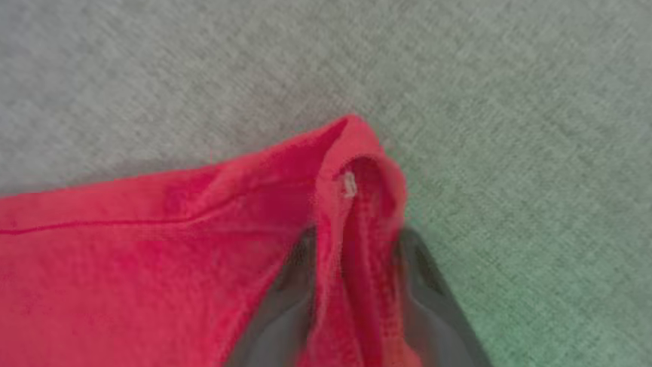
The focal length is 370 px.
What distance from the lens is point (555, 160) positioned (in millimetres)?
81

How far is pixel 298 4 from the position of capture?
0.079m

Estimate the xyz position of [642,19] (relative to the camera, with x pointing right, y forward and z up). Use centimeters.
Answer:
(7.4, 7.9, 3.8)

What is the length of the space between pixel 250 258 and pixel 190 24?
53 millimetres

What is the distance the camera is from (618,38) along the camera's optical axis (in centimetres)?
7.9

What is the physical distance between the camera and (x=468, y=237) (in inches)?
3.28

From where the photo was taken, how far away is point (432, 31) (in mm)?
79

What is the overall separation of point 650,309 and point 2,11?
165 millimetres

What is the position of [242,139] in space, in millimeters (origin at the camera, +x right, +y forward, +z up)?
(-18, 83, 10)

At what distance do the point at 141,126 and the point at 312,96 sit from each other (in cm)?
3.8

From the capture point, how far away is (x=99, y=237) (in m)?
0.087

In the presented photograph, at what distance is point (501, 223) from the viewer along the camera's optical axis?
0.272ft

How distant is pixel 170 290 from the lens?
0.289 ft

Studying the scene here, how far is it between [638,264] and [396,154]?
2.55 inches

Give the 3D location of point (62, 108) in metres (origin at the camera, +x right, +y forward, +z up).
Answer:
(-0.057, 0.084, 0.016)

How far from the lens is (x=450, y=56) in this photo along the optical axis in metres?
0.080

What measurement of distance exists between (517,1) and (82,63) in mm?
96

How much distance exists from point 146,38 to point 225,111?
0.023 metres
